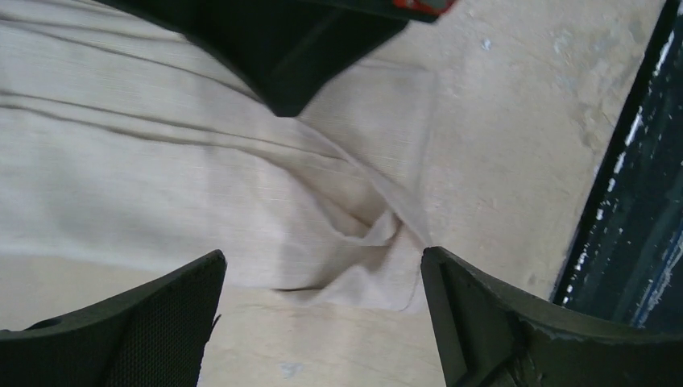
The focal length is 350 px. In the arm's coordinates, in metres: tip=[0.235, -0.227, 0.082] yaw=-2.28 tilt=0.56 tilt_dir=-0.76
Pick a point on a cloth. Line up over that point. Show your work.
Cloth: pixel (157, 172)
Where the gripper would land: (329, 205)
Gap right in the image ≈ -0.102 m
Gap up in the image ≈ 0.022 m
Image right, in the arm's axes = (cos(yaw), sin(yaw)) = (cos(-2.28), sin(-2.28)) = (-0.651, -0.759)
Image up, in the arm's axes = (-sin(yaw), cos(yaw)) = (0.759, -0.651)
Move = gap right * image right + gap up * image up = -0.102 * (-0.651, -0.759) + 0.022 * (0.759, -0.651) = (0.083, 0.063) m
Target = tip + move = (0.235, -0.227) + (0.083, 0.063) = (0.318, -0.164) m
Length of the move = sqrt(0.083^2 + 0.063^2) = 0.104 m
Lined up before moving (within 0.02 m)? 0.104 >= 0.02, so no
